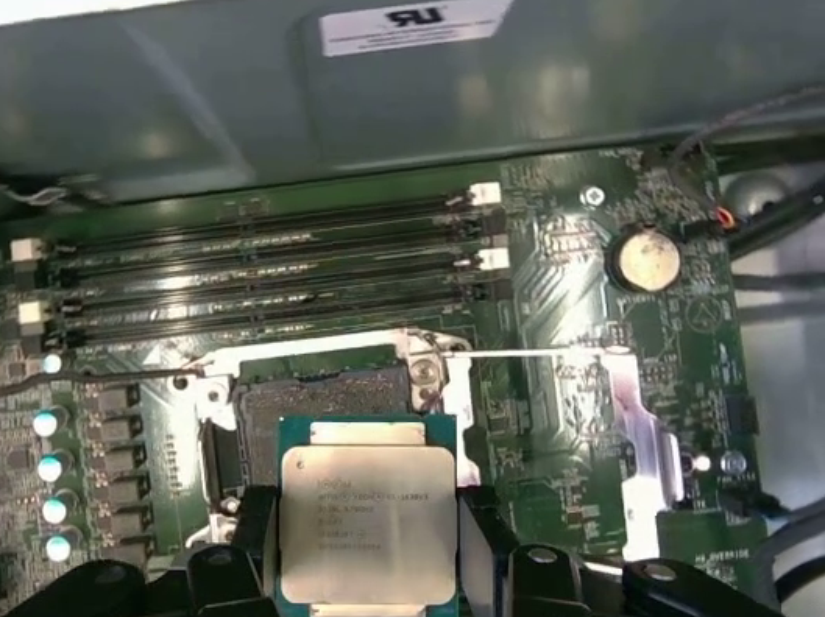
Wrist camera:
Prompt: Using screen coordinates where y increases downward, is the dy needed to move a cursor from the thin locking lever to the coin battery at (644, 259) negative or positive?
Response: negative

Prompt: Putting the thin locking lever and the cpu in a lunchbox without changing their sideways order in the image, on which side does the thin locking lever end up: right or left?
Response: right

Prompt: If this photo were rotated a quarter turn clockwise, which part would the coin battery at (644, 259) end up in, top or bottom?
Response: bottom

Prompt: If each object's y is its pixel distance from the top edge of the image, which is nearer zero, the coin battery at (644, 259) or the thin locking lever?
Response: the coin battery

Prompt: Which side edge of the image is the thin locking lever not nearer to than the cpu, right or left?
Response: left

